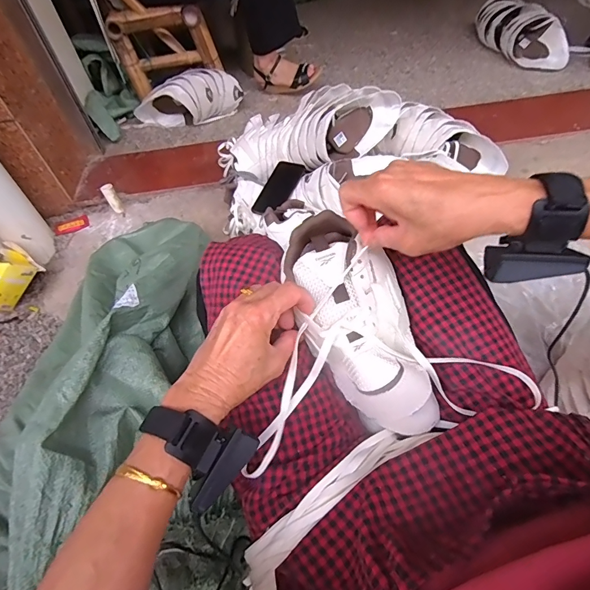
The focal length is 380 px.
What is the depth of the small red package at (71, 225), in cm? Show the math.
Endpoints: (54, 231), (88, 220)
Actual span ≈ 10.2 cm
Span in the image = √((88 − 54)² + (231 − 220)²) = 36 px
Distance from the camera = focal length × actual span / span in the image = 380 × 10.2 / 36 = 107.7 cm
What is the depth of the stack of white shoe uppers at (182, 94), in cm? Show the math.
Endpoints: (134, 116), (239, 83)
Actual span ≈ 35.5 cm
Span in the image = √((239 − 134)² + (116 − 83)²) = 110 px
Distance from the camera = focal length × actual span / span in the image = 380 × 35.5 / 110 = 122.6 cm
